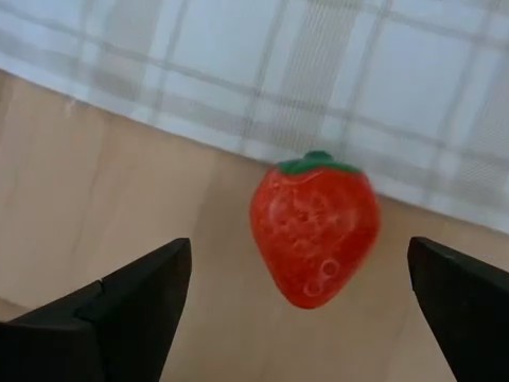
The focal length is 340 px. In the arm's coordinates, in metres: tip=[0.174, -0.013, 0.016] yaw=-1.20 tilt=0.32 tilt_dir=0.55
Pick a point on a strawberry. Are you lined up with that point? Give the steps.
Strawberry: pixel (313, 243)
Going straight down, the gripper lands at: (291, 254)
Gap right in the image ~ 0.005 m
Gap up in the image ~ 0.005 m
Image right, in the arm's axes = (cos(yaw), sin(yaw)) = (cos(-1.20), sin(-1.20)) = (0.362, -0.932)
Image up, in the arm's axes = (-sin(yaw), cos(yaw)) = (0.932, 0.362)
Move = gap right * image right + gap up * image up = 0.005 * (0.362, -0.932) + 0.005 * (0.932, 0.362) = (0.006, -0.003) m
New position = tip + move = (0.174, -0.013) + (0.006, -0.003) = (0.180, -0.016) m
Distance to move = sqrt(0.006**2 + (-0.003)**2) = 0.007 m
Lined up (within 0.02 m)? 0.007 < 0.02, so yes
